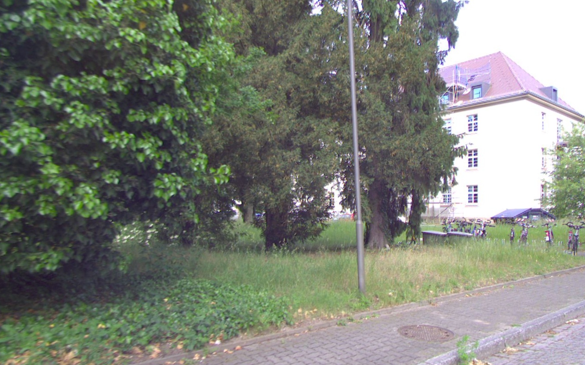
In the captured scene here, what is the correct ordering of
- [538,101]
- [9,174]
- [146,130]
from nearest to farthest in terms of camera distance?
1. [9,174]
2. [146,130]
3. [538,101]

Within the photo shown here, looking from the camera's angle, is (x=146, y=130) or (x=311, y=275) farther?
(x=311, y=275)

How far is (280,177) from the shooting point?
440 inches

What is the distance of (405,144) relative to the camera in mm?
11317

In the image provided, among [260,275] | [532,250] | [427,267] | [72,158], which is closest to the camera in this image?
[72,158]

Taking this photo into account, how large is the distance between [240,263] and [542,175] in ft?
138

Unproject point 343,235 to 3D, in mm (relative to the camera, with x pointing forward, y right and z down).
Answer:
(19882, 2354, 2332)

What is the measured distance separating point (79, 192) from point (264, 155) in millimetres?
6072

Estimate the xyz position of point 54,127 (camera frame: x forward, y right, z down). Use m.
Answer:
(3.89, -2.02, -0.45)

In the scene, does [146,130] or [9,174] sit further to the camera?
[146,130]

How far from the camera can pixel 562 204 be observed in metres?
35.5

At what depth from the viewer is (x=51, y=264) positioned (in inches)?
165

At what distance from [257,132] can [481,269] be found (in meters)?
5.74

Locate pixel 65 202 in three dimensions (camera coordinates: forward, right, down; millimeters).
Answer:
(4094, -2052, 176)

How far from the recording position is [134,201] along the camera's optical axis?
508 cm

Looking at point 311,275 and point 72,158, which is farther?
point 311,275

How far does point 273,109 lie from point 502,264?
6400 millimetres

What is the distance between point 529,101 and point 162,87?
43.0 metres

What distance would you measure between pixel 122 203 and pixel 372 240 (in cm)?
1137

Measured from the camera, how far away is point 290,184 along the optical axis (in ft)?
34.8

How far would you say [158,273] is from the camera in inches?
288

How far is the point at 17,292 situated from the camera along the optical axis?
6386 millimetres

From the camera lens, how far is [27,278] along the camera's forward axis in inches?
271
